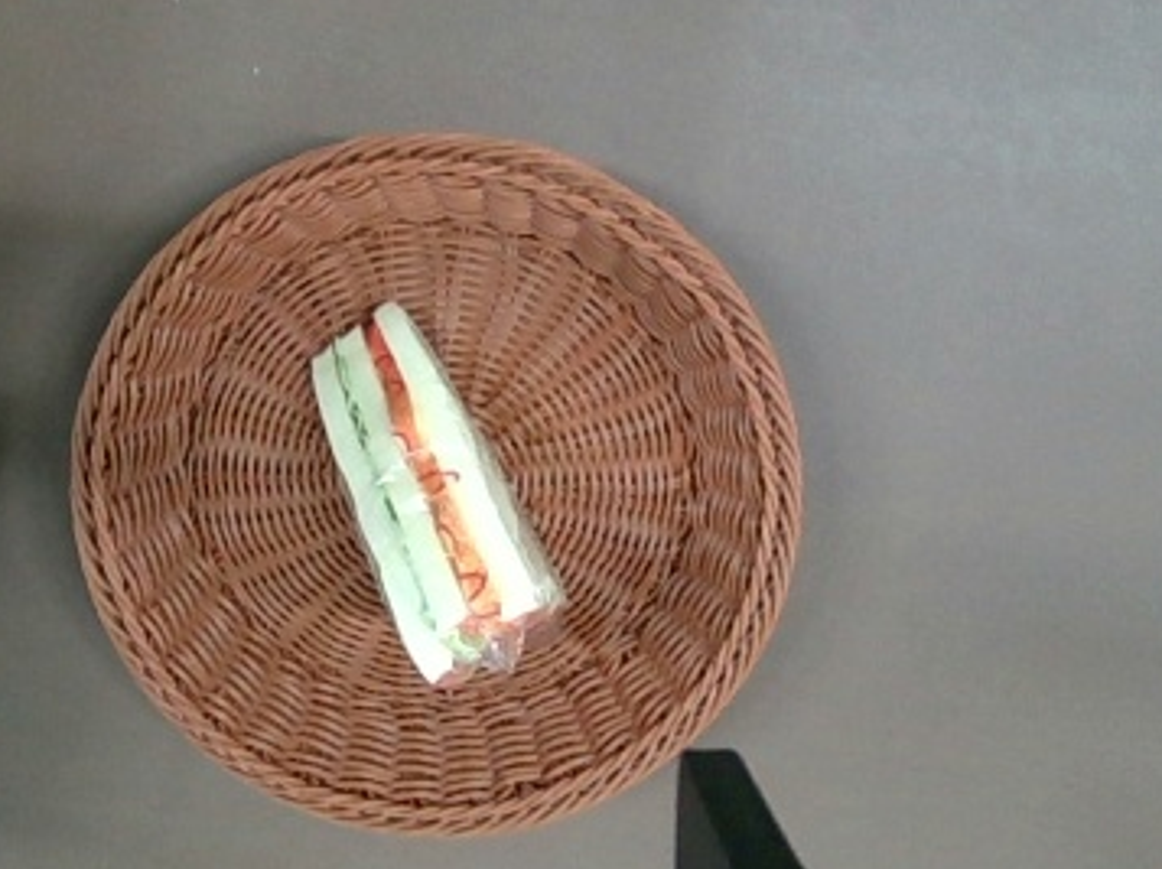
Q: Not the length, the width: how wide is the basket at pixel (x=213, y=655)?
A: 0.294m
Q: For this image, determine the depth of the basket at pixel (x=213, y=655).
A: 0.545m
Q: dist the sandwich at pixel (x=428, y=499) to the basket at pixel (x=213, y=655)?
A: 0.150m
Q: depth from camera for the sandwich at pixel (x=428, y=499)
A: 0.460m
